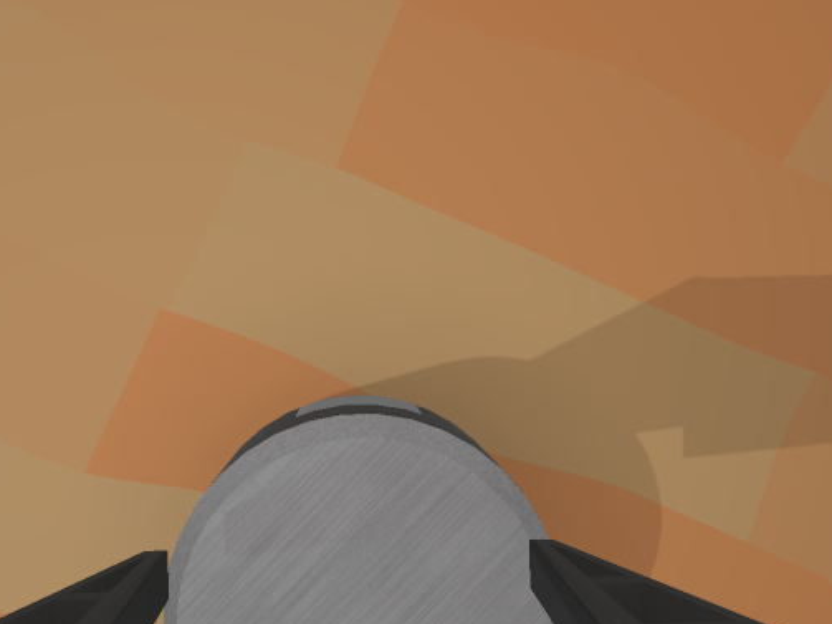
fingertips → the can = 13 mm
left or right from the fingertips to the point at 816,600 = right
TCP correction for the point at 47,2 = left by 79 mm and up by 128 mm
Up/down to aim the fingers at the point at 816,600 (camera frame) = down
